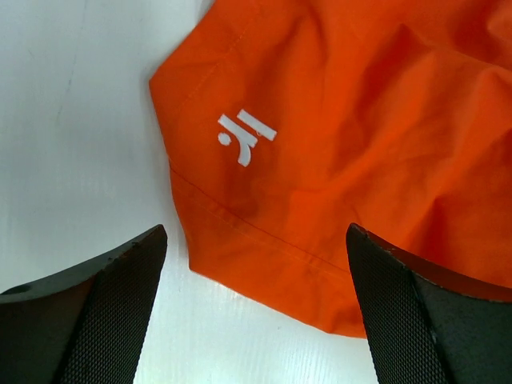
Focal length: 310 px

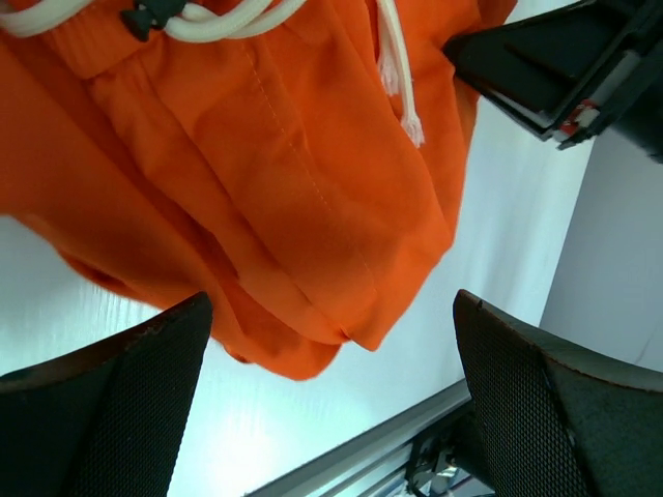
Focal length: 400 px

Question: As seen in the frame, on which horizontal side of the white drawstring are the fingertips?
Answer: right

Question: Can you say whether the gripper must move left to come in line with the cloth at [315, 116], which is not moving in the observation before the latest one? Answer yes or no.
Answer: no

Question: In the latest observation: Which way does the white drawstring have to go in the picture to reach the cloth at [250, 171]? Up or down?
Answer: down

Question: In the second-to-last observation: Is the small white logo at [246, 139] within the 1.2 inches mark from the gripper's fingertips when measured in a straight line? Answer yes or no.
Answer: no

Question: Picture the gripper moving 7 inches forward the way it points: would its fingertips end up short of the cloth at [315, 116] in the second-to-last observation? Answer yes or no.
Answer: no

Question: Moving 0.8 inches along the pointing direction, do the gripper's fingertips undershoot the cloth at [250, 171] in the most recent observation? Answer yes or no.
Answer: yes

